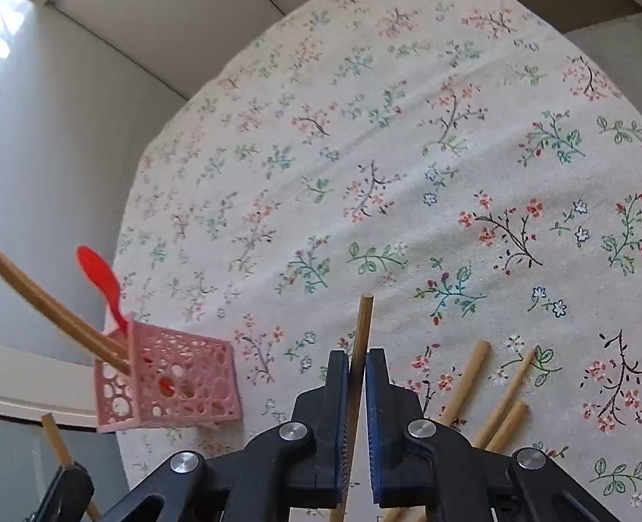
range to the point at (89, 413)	13.7 inches
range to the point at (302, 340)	10.0 inches
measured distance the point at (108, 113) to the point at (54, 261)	16.2 inches
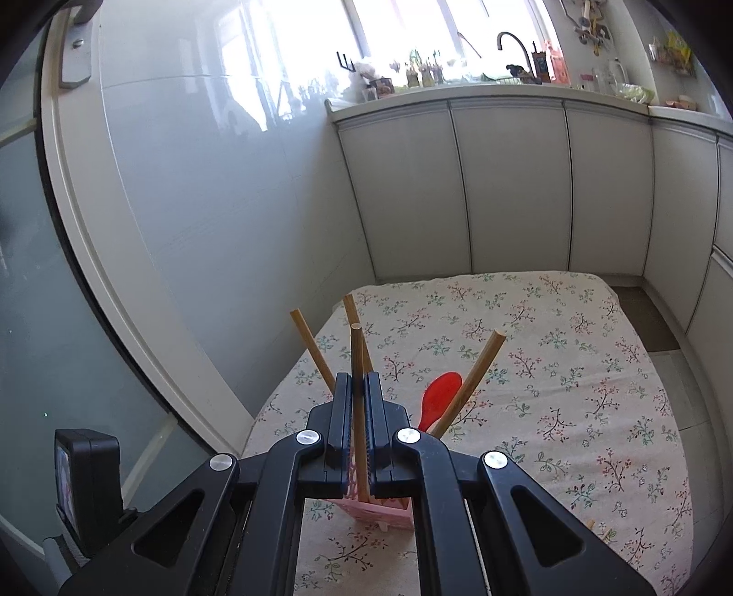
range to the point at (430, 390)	8.2 inches
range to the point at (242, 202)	20.1 inches
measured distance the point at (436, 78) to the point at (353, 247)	41.5 inches
